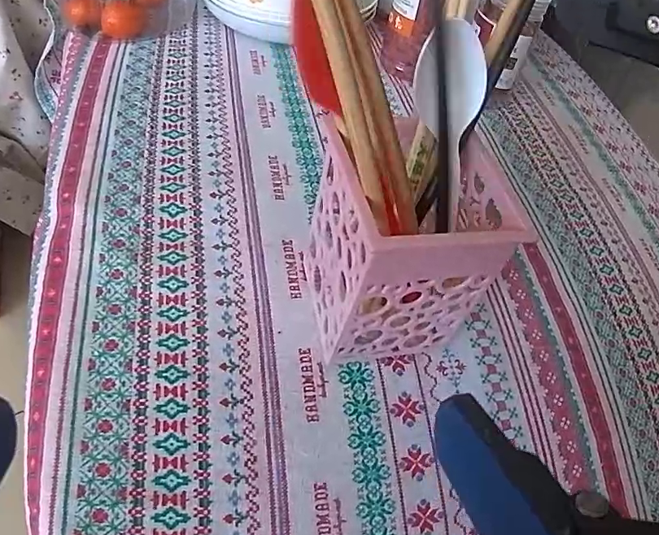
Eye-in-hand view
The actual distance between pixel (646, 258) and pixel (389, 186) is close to 299mm.
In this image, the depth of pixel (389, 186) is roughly 197mm.
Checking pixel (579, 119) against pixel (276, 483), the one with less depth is pixel (276, 483).
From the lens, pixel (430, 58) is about 193mm away.
